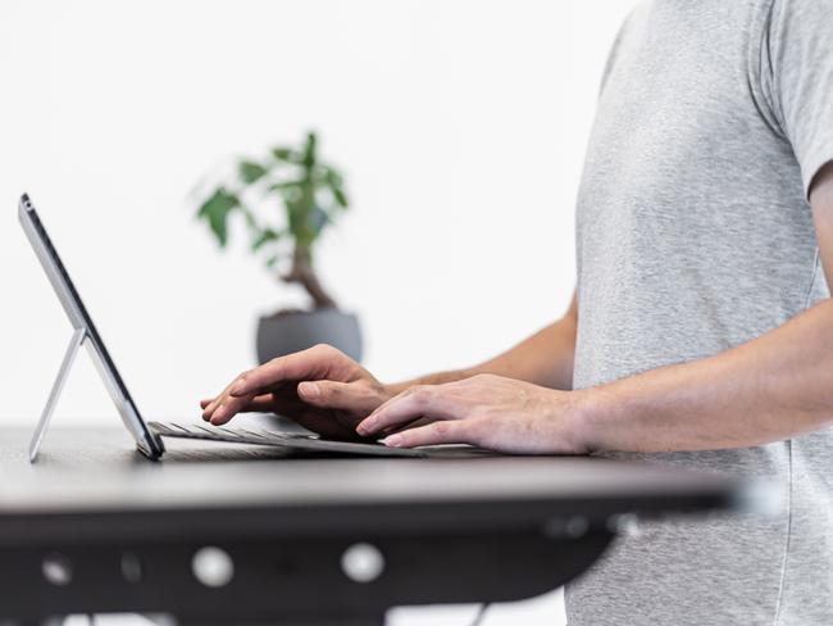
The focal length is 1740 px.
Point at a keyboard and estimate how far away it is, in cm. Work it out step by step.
Pixel: (281, 440)
Opposite edges: (148, 425), (427, 456)
Span in pixels = √((427 - 148)² + (456 - 425)²) = 281 px
True span ≈ 19.0 cm
Depth = focal length · true span / span in pixels = 1740 · 19.0 / 281 = 117.7 cm
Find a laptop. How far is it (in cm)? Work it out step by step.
Pixel: (126, 402)
Opposite edges: (18, 217), (426, 456)
Span in pixels = √((426 - 18)² + (456 - 217)²) = 473 px
True span ≈ 32.1 cm
Depth = focal length · true span / span in pixels = 1740 · 32.1 / 473 = 118.1 cm
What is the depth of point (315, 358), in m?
1.323
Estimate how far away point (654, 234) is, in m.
1.290
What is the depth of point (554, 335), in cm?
159.5
